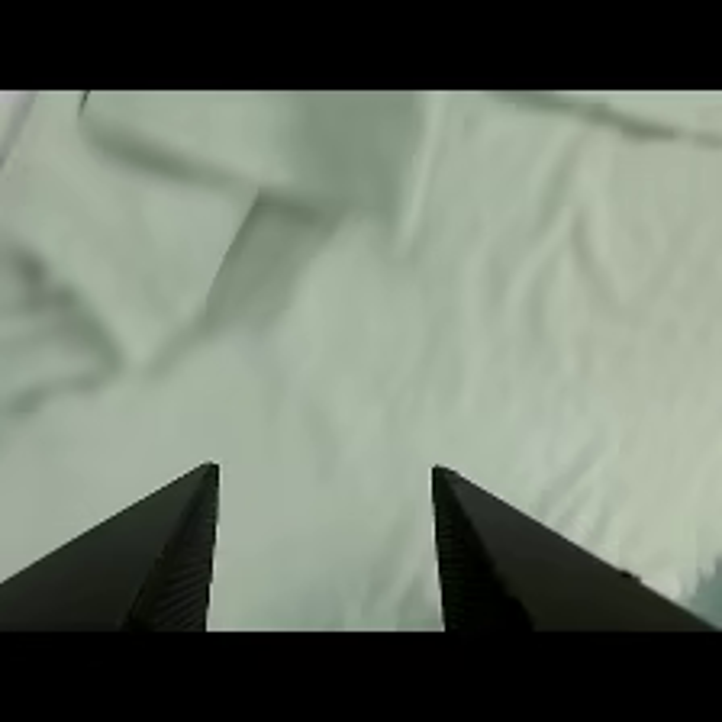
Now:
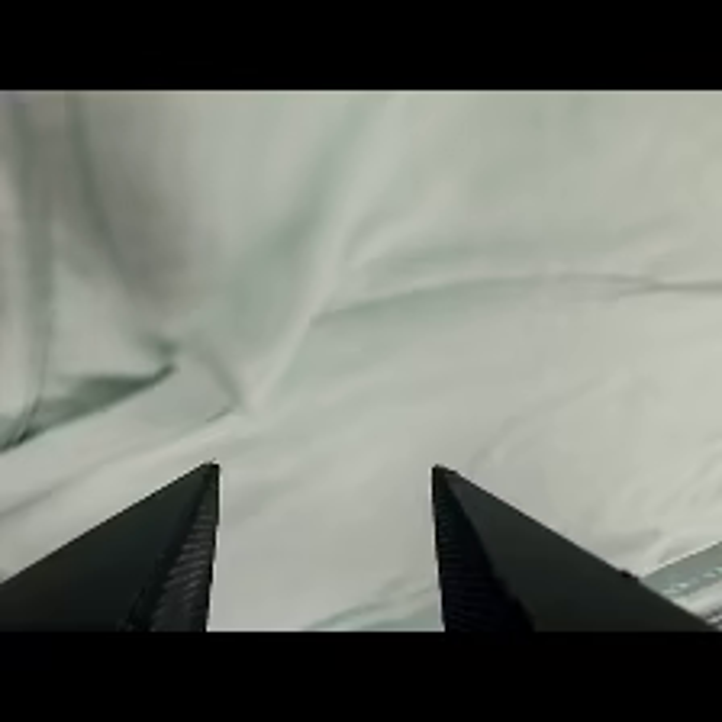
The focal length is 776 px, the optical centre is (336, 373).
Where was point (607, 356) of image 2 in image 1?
[404, 470]
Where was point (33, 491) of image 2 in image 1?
out of view
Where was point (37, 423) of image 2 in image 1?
out of view
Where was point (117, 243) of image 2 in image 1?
out of view
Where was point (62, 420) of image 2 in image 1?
out of view
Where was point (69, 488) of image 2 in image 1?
out of view
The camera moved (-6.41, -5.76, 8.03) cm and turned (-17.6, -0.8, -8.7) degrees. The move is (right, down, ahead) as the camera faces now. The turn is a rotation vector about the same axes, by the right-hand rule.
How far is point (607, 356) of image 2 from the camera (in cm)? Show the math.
In image 1: (404, 470)
Lens distortion: small
With the camera's turn undone = (404, 470) rotated by (17.6, 0.8, 8.7) degrees = (418, 241)
Parallax in x = 418 - 607 = -189 px
Pixels from centre = 418 - 336 = 82 px
Depth = (focal length * move right - pixels from centre * move ahead) / parallax = (776 * (-6.41) - 82 * 8.03) / (-189) = (-4974.16 - 658.46) / (-189) = -5632.62 / (-189) = 29.8 cm
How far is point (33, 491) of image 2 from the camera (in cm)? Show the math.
In image 1: out of view, so can't triangulate
Estimated depth: about 22.5 cm
